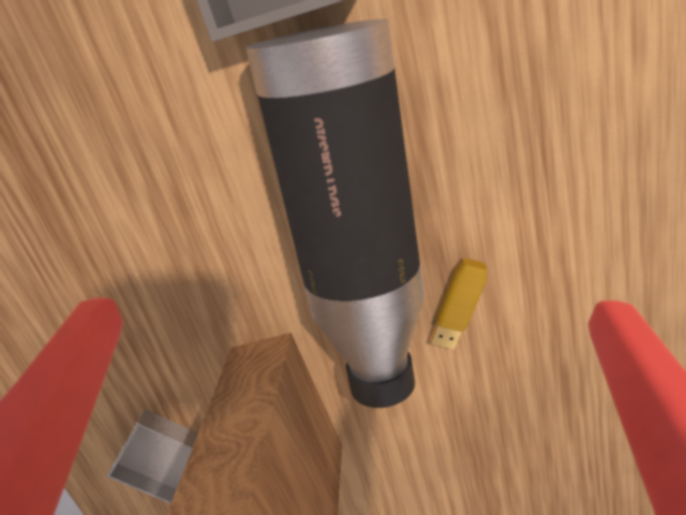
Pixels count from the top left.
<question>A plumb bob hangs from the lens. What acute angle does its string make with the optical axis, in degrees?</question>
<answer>28</answer>
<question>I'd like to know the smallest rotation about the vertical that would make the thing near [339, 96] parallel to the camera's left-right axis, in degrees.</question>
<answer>80</answer>
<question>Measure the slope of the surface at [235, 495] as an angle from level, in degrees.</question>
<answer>90</answer>
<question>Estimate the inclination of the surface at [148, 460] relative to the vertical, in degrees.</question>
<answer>90</answer>
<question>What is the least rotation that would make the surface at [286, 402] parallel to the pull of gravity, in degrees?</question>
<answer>0</answer>
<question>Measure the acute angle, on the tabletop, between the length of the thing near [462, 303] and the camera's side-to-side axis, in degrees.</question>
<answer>76</answer>
